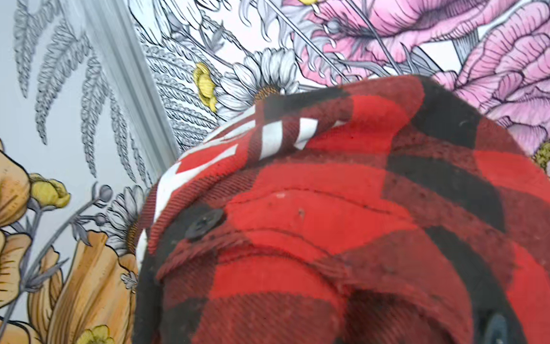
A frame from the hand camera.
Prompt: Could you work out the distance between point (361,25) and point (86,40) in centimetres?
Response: 30.3 cm

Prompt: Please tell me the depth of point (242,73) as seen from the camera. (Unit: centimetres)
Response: 42.4 cm

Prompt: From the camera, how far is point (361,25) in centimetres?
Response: 36.6 cm

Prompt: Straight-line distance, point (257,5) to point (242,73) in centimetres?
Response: 7.7 cm

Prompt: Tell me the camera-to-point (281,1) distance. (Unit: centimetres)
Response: 37.2 cm

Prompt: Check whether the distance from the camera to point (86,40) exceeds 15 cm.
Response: yes

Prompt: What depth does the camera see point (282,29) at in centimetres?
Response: 38.7 cm

